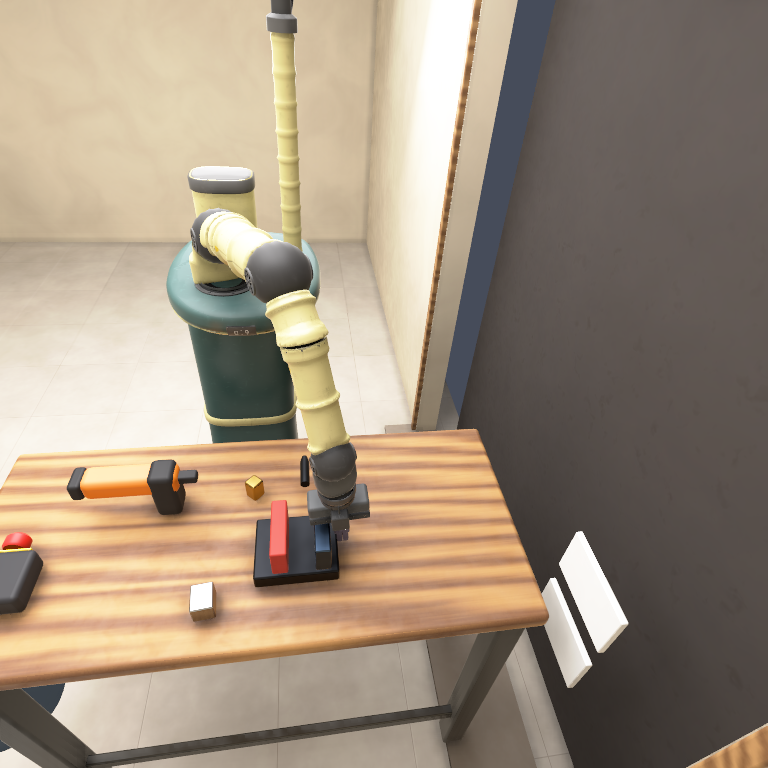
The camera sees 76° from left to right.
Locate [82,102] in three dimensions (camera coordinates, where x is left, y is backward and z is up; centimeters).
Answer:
(195.1, -319.4, 182.2)

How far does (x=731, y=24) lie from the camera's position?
82.6cm

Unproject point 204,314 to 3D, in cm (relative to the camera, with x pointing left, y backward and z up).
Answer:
(37.8, -104.1, 14.7)

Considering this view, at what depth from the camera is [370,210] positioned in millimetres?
3780

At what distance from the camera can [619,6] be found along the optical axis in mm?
1109

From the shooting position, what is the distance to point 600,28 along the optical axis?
118.1cm

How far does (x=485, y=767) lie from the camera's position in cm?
143.9

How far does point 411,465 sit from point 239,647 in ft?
1.722

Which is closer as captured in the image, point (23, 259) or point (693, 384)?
point (693, 384)

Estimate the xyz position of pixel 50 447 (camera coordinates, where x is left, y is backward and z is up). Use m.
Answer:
(1.520, -2.249, -0.289)

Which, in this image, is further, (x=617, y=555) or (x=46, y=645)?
(x=617, y=555)

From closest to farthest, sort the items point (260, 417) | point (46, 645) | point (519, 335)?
point (46, 645) < point (260, 417) < point (519, 335)

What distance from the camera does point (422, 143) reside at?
2.088m

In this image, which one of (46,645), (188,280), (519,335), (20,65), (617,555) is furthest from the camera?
(20,65)

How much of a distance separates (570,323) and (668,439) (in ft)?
1.512

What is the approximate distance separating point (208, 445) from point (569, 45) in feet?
4.598

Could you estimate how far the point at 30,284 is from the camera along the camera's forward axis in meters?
3.274

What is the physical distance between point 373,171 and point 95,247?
2166 mm

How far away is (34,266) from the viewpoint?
3453 millimetres

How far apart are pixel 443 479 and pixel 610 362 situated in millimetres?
495

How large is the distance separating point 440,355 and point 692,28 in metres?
1.398

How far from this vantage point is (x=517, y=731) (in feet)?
4.961

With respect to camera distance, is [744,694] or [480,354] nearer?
[744,694]
